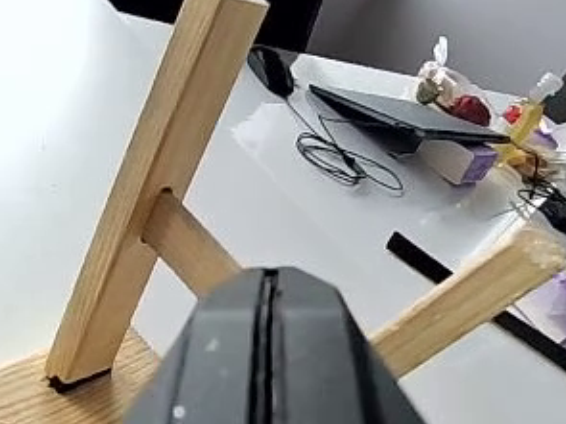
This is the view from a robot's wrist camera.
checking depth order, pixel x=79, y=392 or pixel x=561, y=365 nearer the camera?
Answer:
pixel x=79, y=392
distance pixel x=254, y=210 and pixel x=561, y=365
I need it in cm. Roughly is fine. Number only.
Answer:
33
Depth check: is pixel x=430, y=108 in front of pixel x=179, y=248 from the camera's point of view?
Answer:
No.
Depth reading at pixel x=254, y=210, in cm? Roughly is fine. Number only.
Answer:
53
